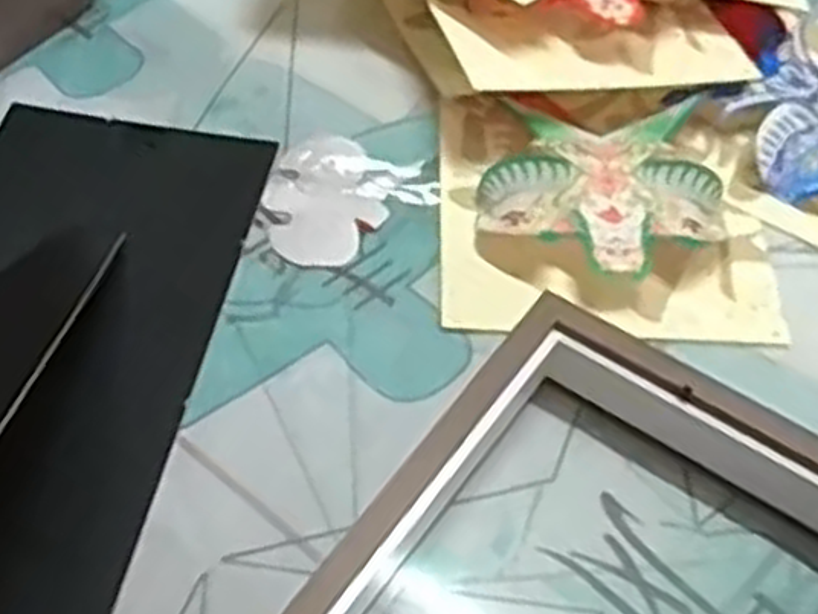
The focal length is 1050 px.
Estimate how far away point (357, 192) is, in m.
0.591
